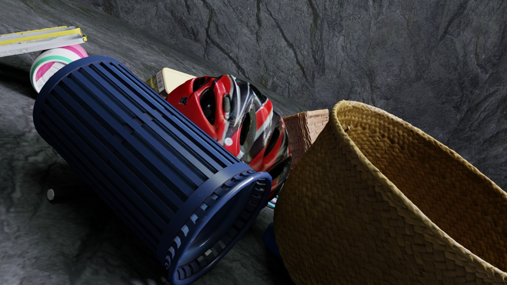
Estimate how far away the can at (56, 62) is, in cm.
67.5
